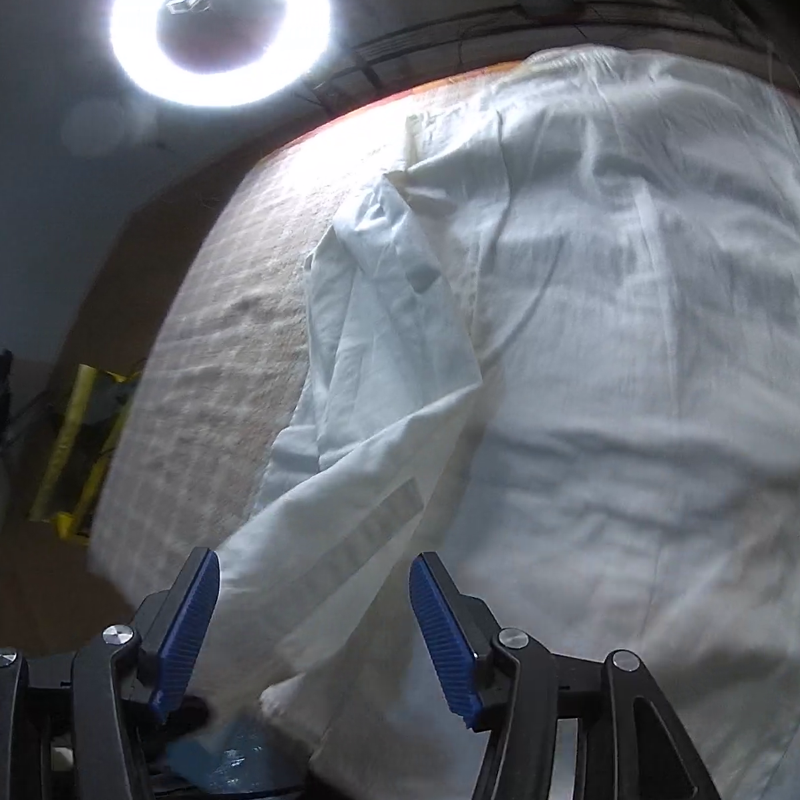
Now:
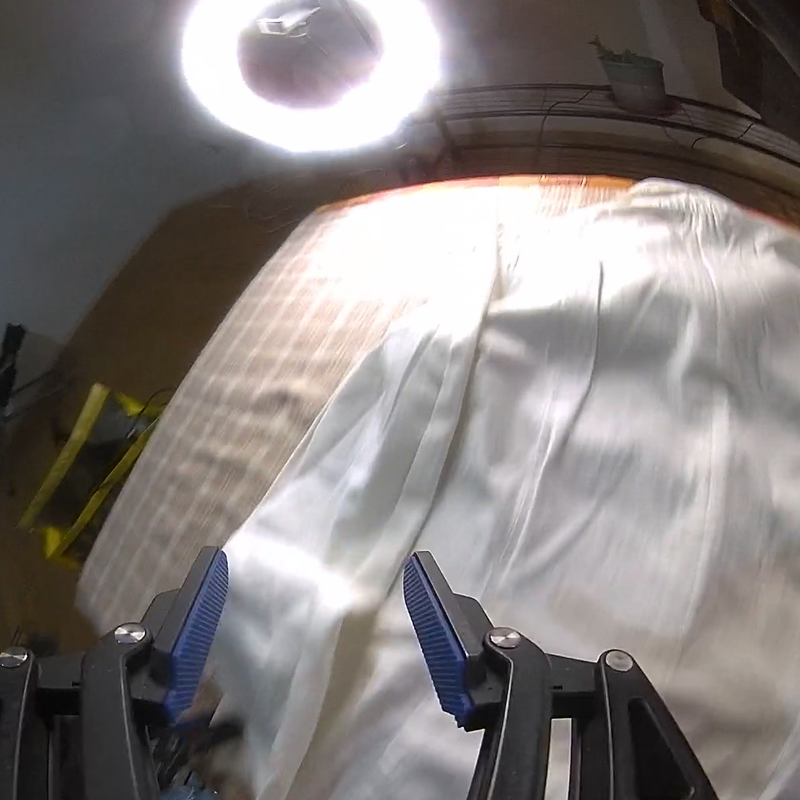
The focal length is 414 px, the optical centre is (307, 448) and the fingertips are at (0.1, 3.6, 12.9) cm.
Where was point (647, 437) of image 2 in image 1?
[573, 225]
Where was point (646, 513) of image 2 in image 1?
[593, 285]
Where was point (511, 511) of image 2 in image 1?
[459, 310]
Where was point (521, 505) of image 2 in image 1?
[467, 303]
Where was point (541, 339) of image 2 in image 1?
[457, 181]
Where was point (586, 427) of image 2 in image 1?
[512, 234]
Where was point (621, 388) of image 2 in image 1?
[539, 200]
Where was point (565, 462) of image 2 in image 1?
[498, 262]
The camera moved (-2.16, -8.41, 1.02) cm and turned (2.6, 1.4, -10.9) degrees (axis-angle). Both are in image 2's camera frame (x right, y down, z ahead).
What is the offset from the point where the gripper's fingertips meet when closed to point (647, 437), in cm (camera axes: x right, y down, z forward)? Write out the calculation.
Same point in image 1: (573, 225)
Lens distortion: too large to triangulate
Depth ≈ 17.6 cm
Right of the camera ≈ 19.3 cm
Down from the camera ≈ -0.6 cm
From the fingertips = (right, down, depth) − fingertips = (19.3, -0.6, 17.6) − (0.1, 3.6, 12.9) = (19.2, -4.2, 4.7) cm
Between the fingers? no
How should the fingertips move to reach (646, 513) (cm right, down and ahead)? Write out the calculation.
Same point in image 1: (593, 285)
Lens distortion: too large to triangulate
Depth ≈ 16.1 cm
Right of the camera ≈ 17.8 cm
Down from the camera ≈ 3.4 cm
From the fingertips = (right, down, depth) − fingertips = (17.8, 3.4, 16.1) − (0.1, 3.6, 12.9) = (17.7, -0.2, 3.2) cm
Between the fingers? no
